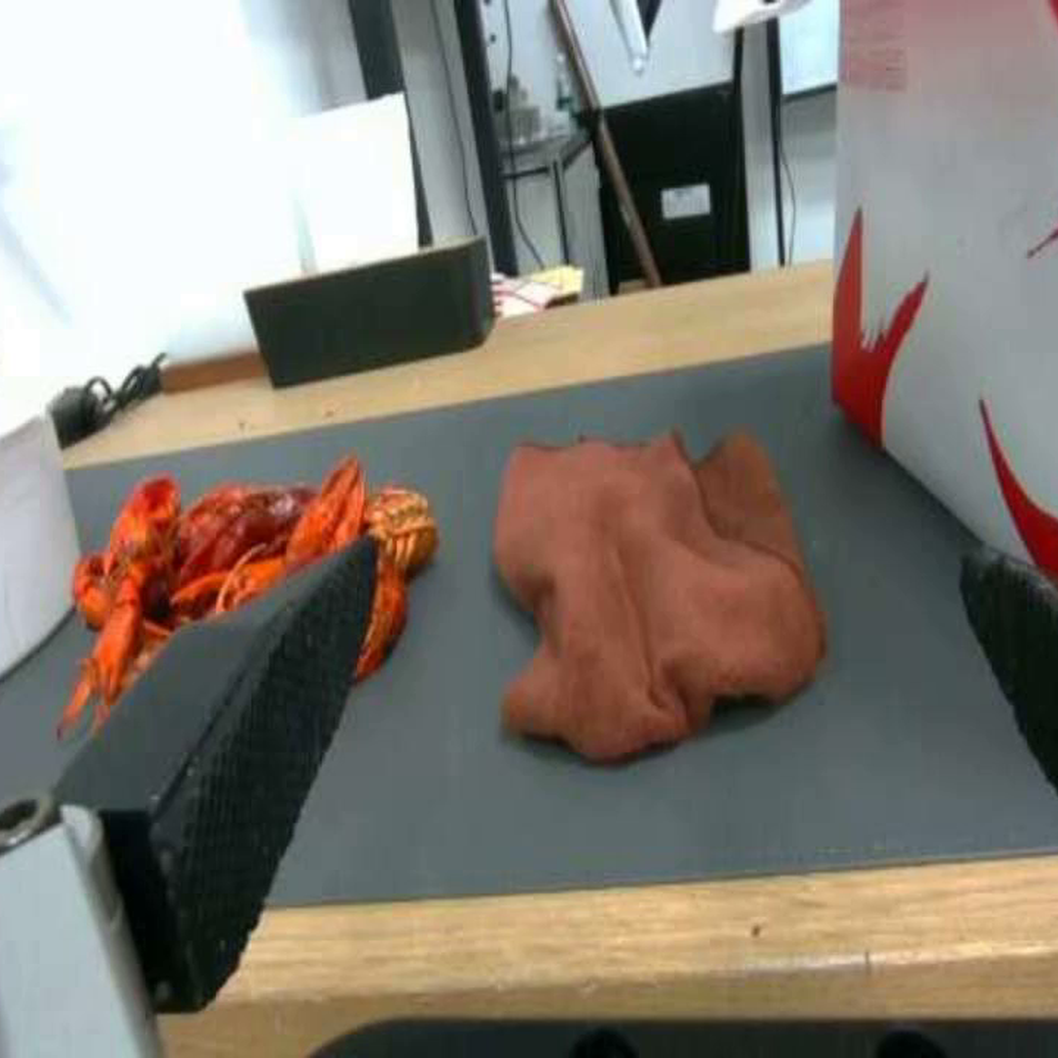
How long is the black tissue box physically? (Unit: centimetres)

Roughly 23.9cm at its longest.

between the soft rust-red cloth towel and the black tissue box which is further from camera

Probably the black tissue box.

